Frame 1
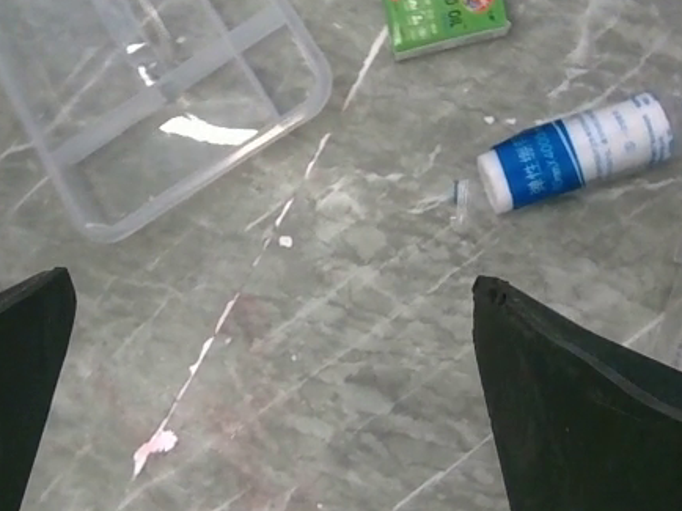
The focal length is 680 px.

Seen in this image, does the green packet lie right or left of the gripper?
right
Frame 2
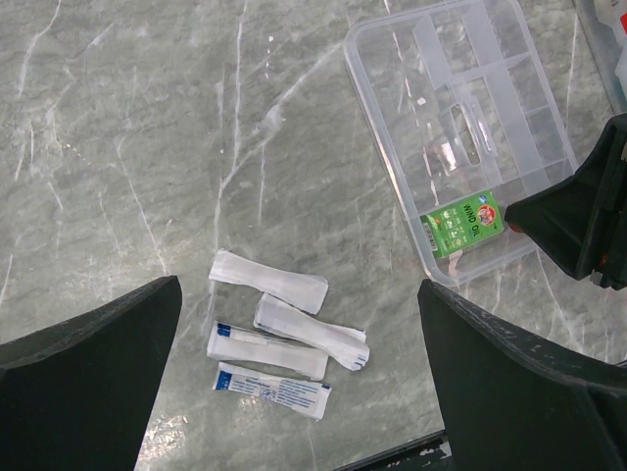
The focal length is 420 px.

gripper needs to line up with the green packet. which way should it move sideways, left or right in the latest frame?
right
